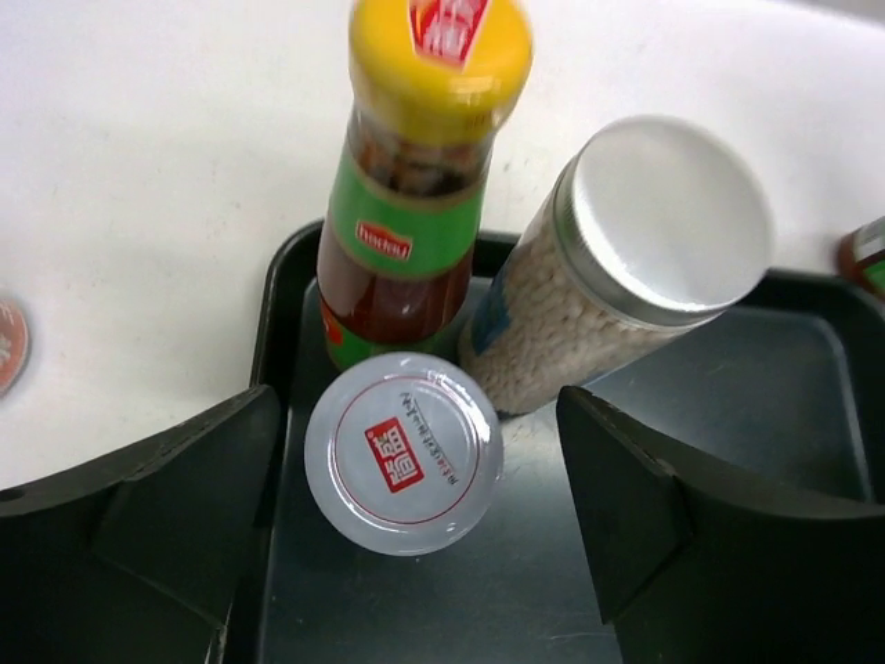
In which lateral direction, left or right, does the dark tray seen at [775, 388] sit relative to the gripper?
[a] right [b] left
a
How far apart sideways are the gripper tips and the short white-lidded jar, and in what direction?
0.4 centimetres to the left.
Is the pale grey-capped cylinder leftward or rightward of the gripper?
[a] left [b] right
b
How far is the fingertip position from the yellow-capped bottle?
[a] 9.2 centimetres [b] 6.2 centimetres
b
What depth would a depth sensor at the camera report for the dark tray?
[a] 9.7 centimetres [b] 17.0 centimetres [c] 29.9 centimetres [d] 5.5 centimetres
c
